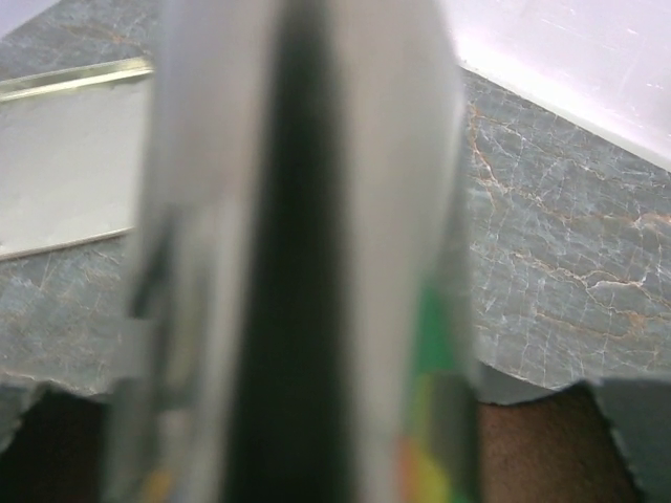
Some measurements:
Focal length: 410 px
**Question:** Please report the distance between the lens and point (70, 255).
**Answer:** Close to 12.4 in.

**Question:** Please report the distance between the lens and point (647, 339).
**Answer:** Close to 10.9 in.

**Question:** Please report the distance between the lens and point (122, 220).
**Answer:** Close to 12.8 in.

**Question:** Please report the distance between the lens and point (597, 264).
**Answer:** Close to 11.8 in.

